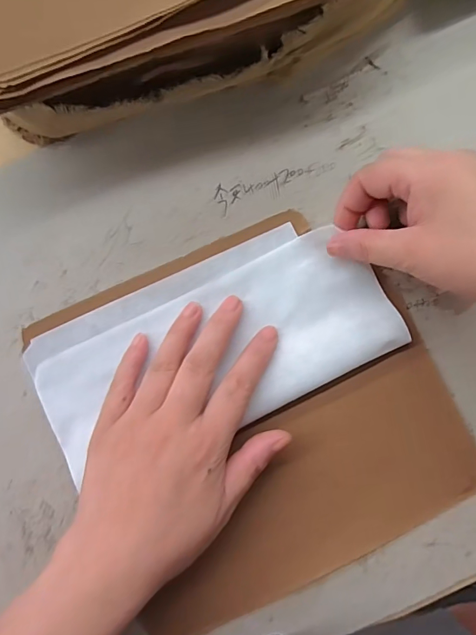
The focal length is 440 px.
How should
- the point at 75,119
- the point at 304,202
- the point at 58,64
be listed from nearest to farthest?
the point at 58,64, the point at 75,119, the point at 304,202

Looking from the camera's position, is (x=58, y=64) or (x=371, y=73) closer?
(x=58, y=64)

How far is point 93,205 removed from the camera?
0.29 metres

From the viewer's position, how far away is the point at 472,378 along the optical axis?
28.5 centimetres

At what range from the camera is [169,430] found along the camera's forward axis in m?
0.24

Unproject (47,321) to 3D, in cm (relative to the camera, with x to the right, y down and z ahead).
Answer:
(-12.6, 0.2, 28.9)

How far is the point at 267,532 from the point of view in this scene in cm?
27.7

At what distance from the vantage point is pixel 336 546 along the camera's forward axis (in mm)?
276

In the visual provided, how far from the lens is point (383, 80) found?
11.63 inches

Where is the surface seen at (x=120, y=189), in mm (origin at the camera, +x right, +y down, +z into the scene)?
(-78, -85, 290)

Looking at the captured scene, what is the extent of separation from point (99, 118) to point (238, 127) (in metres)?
0.09

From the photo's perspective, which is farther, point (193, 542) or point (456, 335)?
point (456, 335)

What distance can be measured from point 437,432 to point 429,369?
0.04 metres

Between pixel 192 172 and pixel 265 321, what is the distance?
0.11m

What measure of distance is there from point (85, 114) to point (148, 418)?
0.18 m

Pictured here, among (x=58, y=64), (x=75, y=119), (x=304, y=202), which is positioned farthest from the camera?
(x=304, y=202)

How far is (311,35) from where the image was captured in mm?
266

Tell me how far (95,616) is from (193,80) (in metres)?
0.29

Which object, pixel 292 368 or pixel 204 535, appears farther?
pixel 292 368

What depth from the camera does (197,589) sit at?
0.28 metres

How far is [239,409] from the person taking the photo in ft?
0.83

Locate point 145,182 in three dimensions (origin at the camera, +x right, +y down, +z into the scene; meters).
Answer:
(-0.061, -0.090, 0.289)

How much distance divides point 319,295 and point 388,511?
145 mm
